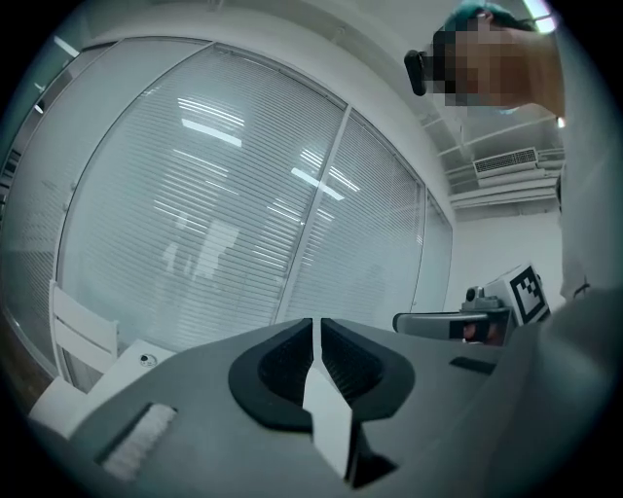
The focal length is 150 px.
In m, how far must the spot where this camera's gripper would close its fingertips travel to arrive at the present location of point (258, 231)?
0.516

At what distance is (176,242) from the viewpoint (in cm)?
41.4

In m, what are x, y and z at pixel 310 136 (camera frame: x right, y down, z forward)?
(-0.012, -0.592, 0.665)

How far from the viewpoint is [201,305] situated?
452 millimetres

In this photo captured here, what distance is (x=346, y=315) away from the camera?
0.748 meters

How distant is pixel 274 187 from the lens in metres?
0.585

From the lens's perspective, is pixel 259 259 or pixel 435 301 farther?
pixel 435 301

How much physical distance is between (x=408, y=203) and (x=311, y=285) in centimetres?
106.3

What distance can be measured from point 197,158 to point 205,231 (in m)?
0.300

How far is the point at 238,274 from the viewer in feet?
1.710

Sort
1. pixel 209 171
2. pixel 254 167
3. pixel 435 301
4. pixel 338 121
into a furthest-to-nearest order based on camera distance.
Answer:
1. pixel 435 301
2. pixel 338 121
3. pixel 254 167
4. pixel 209 171

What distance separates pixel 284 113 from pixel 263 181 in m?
0.432

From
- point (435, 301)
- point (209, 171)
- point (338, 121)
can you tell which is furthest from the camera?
point (435, 301)

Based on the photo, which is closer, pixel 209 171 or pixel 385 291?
pixel 209 171

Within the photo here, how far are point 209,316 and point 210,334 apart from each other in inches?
2.98

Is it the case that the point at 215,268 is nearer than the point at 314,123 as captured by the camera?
Yes

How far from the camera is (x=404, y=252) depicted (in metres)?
1.015

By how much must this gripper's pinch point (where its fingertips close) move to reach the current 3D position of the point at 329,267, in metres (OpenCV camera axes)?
(0.075, 0.041, 0.594)

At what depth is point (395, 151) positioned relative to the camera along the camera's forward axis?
3.394ft

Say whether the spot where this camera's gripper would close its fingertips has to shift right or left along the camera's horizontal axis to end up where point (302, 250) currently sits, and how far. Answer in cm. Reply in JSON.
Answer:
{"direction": "left", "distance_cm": 5.0}

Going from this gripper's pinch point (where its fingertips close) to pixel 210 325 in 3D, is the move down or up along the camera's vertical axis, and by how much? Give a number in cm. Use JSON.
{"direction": "down", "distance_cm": 24.3}

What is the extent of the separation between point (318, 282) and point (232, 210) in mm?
483

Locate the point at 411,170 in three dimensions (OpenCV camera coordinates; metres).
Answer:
(0.937, -0.742, 1.144)

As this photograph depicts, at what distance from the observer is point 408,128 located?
1.241m

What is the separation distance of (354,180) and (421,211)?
0.905 meters

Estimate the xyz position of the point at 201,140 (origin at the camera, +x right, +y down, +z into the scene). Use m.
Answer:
(-0.450, -0.442, 0.433)

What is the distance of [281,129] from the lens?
0.594 meters
